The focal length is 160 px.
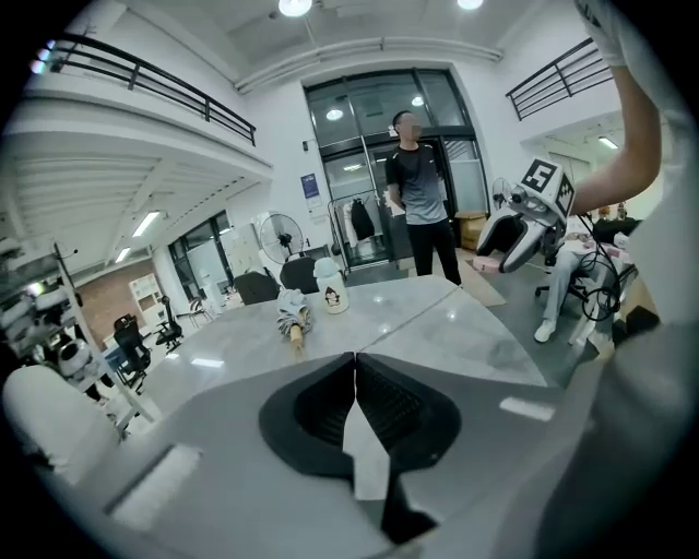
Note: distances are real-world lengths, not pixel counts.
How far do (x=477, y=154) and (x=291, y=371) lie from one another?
15.682 feet

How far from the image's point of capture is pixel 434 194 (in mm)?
1171

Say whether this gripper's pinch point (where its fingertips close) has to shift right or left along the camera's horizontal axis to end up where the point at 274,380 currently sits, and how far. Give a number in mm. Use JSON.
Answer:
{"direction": "left", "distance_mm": 175}

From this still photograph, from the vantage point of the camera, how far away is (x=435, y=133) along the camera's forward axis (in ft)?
8.30

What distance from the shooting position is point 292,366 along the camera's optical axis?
0.35m

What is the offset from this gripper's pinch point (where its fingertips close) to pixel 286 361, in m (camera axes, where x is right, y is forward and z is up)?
(-0.169, 0.254, -0.162)

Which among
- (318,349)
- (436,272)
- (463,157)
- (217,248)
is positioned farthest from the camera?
(217,248)

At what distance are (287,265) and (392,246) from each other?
248.1 centimetres

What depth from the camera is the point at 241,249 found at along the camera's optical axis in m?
2.92

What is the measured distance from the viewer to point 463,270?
7.234 ft

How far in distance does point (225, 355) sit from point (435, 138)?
4.36m

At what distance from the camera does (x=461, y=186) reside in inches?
115.90

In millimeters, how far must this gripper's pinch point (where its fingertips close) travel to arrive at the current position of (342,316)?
422

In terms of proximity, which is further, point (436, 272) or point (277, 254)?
point (277, 254)

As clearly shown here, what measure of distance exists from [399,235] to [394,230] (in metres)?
0.13

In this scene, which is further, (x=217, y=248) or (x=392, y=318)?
(x=217, y=248)

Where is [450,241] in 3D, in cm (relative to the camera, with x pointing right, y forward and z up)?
(85.3, 128.3, 28.8)

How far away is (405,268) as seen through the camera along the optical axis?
2950 mm

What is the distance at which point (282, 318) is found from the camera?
0.45 metres

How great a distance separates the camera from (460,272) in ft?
7.15

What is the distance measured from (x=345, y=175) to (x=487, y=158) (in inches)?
121.54

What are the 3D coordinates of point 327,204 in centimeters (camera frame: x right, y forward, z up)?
(-47.3, 300.7, 135.9)

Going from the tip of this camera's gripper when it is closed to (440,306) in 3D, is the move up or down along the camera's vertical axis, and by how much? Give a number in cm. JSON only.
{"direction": "down", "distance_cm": 3.6}

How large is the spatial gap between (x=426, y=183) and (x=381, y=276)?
1879 mm

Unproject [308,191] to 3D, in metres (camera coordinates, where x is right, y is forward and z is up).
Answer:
(-0.836, 2.938, 1.624)

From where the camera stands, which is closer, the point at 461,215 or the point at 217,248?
the point at 461,215

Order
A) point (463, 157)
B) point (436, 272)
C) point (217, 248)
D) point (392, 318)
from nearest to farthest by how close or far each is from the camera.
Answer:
point (392, 318)
point (436, 272)
point (463, 157)
point (217, 248)
